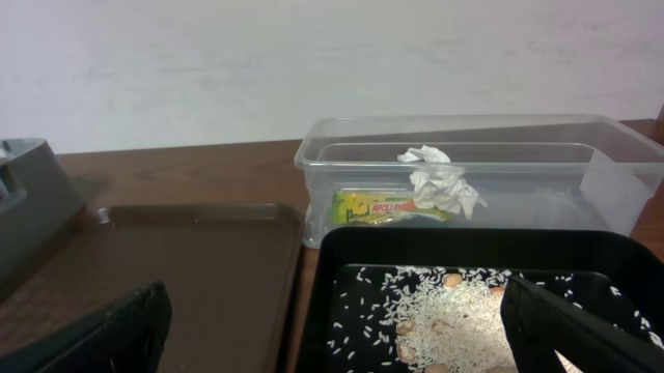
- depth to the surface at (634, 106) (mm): 580
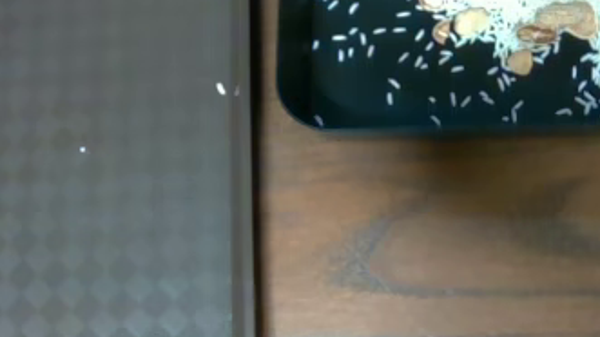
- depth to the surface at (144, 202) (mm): 311
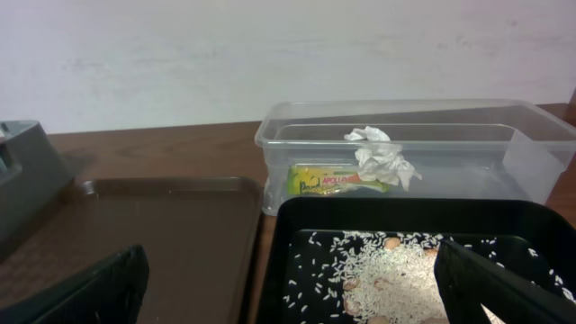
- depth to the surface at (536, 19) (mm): 513
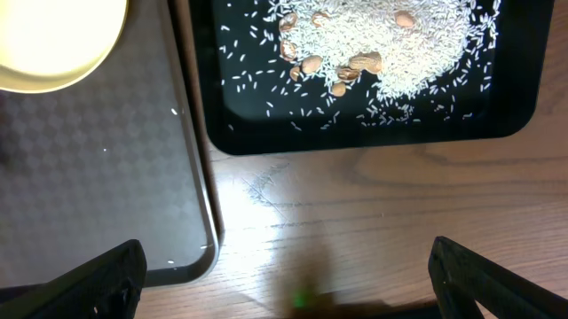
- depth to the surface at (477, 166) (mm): 293
